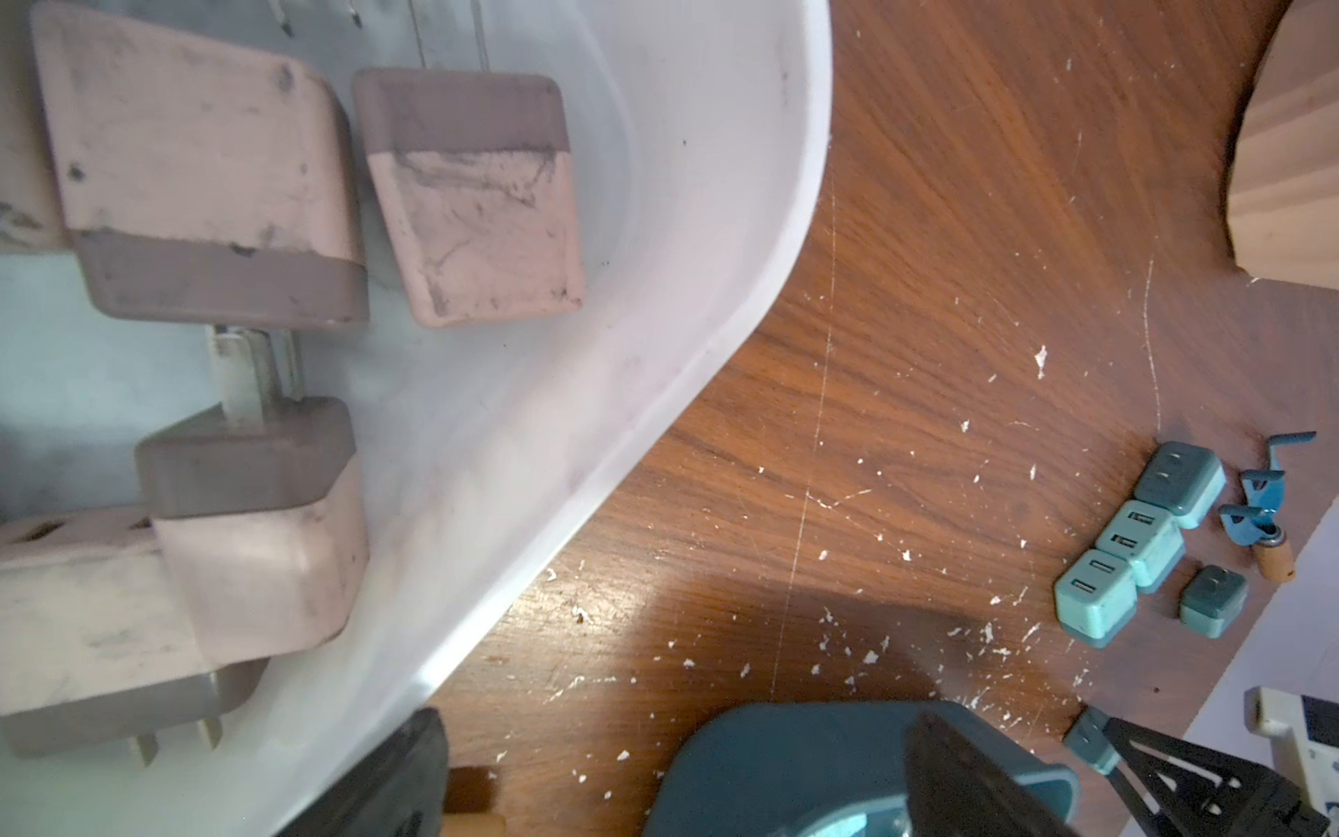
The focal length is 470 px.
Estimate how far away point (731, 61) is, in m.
0.097
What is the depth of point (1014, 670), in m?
0.324
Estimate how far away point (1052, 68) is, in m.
0.185
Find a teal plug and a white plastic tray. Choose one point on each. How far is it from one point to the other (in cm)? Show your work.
Teal plug: pixel (1141, 536), depth ≈ 29.8 cm
White plastic tray: pixel (509, 420), depth ≈ 13.3 cm
Gap in the image plane ≈ 35.1 cm
Depth gap = 29.8 − 13.3 = 16.5 cm
Distance = √(gap in the image plane² + depth gap²) = √(35.1² + 16.5²) = 38.8 cm
